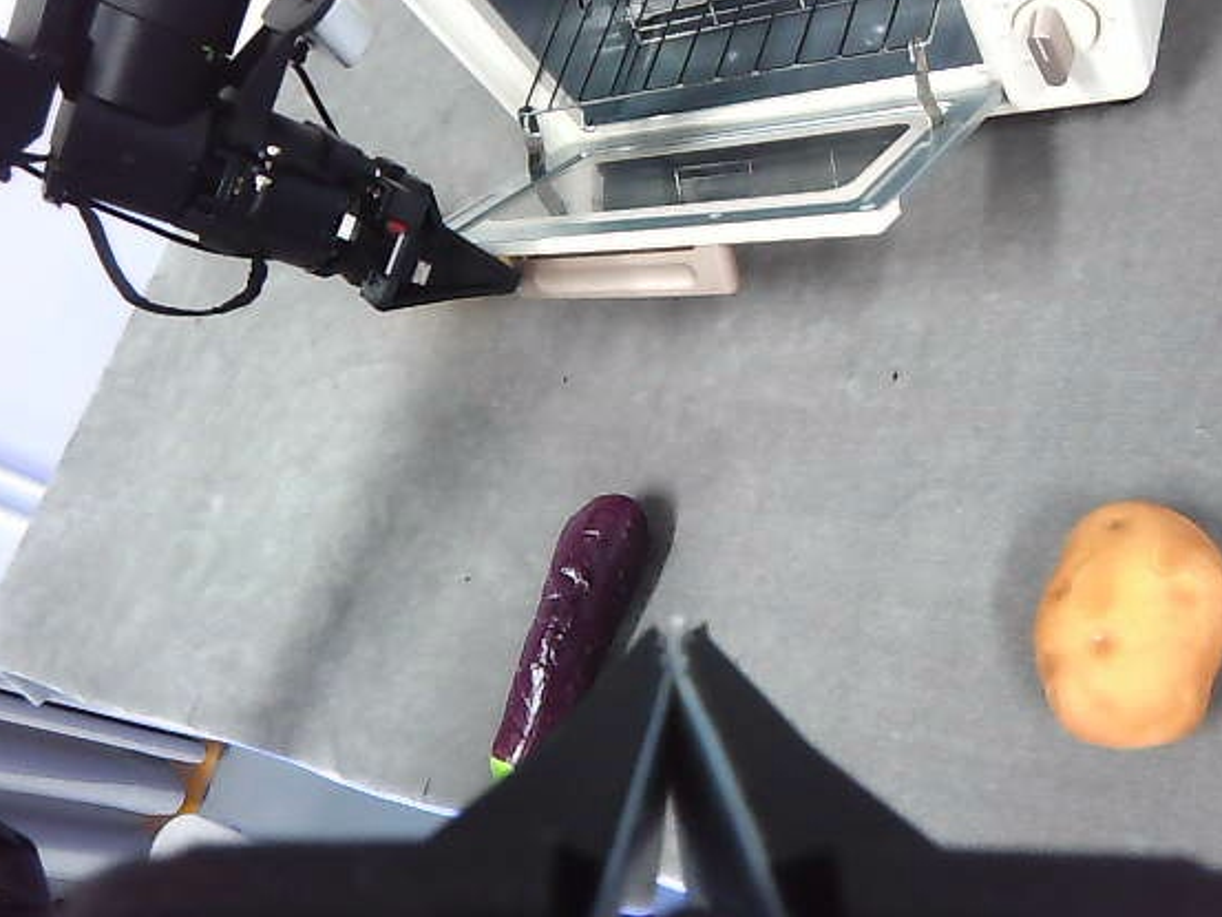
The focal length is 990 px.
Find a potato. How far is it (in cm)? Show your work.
Position in the image: (1136, 622)
Opposite edges: (1091, 744), (1176, 511)
Span in pixels = √((1176 - 1091)² + (744 - 511)²) = 248 px
Actual span ≈ 9.1 cm
Distance = focal length × actual span / span in pixels = 990 × 9.1 / 248 = 36.3 cm
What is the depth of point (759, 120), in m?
0.563
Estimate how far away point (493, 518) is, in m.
0.601
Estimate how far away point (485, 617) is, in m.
0.571
